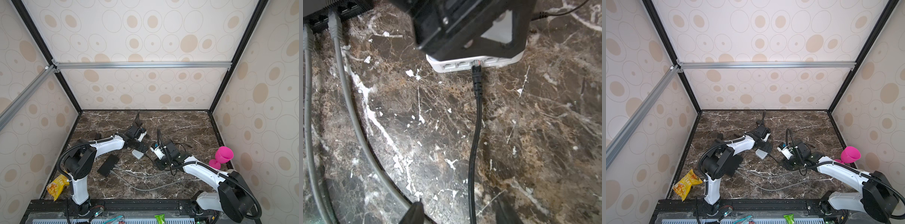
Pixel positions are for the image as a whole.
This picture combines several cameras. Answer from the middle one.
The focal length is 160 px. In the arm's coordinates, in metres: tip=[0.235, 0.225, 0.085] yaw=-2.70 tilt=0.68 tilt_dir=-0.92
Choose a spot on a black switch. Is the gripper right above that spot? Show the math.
Black switch: pixel (311, 3)
Where the gripper would land: (470, 184)
Error right in the picture ~ -0.197 m
Error up in the picture ~ 0.204 m
Picture right, in the arm's axes = (cos(yaw), sin(yaw)) = (cos(-2.70), sin(-2.70)) = (-0.904, -0.427)
Picture up, in the arm's axes = (-sin(yaw), cos(yaw)) = (0.427, -0.904)
Move = error right * picture right + error up * picture up = -0.197 * (-0.904, -0.427) + 0.204 * (0.427, -0.904) = (0.265, -0.100) m
New position = tip + move = (0.235, 0.225) + (0.265, -0.100) = (0.500, 0.125) m
Distance to move = sqrt(0.265**2 + (-0.100)**2) = 0.283 m
Lined up (within 0.02 m)? 0.283 >= 0.02, so no
